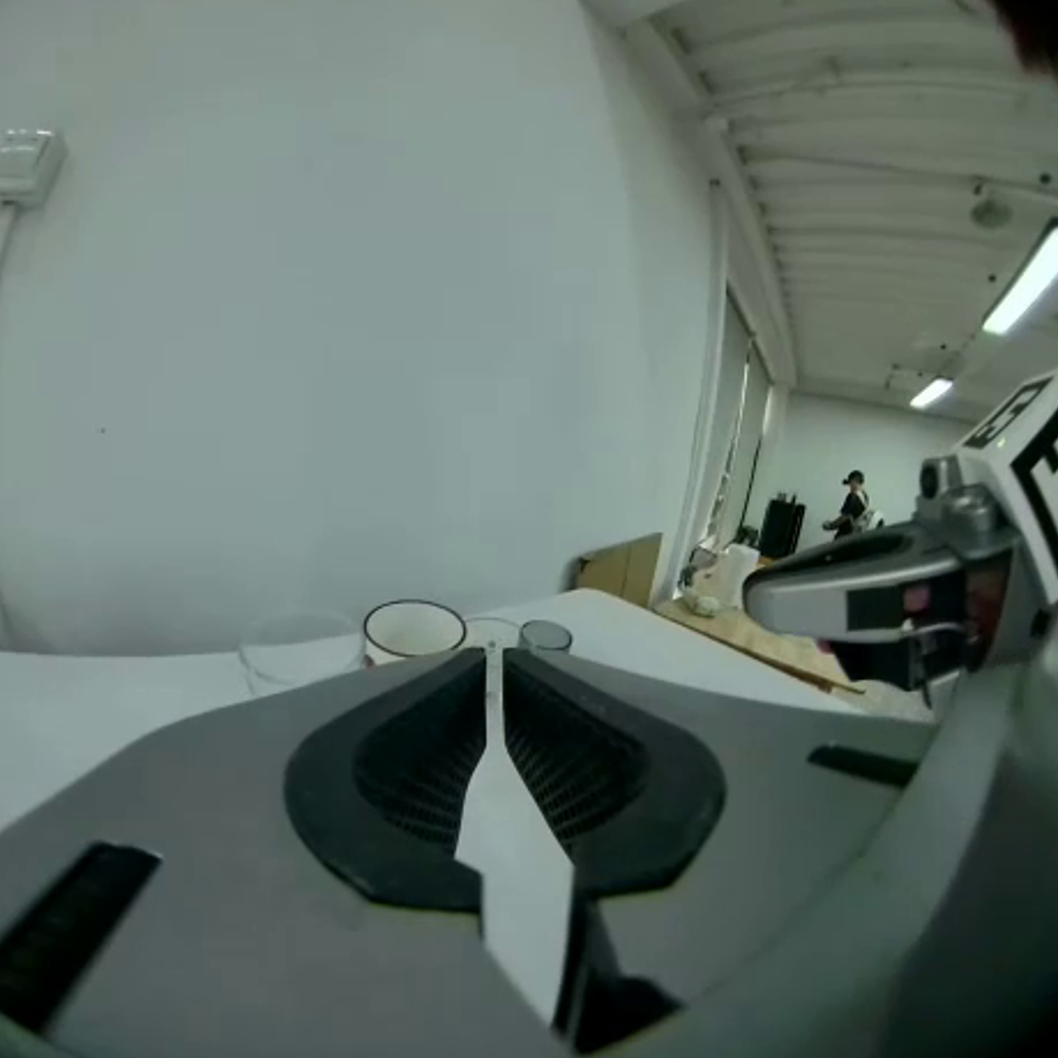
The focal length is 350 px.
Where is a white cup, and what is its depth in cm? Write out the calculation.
Location: (413, 635)
Endpoints: (364, 635), (465, 620)
Size in the image = √((465 − 364)² + (635 − 620)²) = 102 px
Actual size ≈ 7.9 cm
Depth = focal length × actual size ÷ size in the image = 350 × 7.9 ÷ 102 = 27.1 cm
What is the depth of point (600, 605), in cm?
52.5
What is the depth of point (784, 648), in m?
0.940
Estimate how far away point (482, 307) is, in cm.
53.9
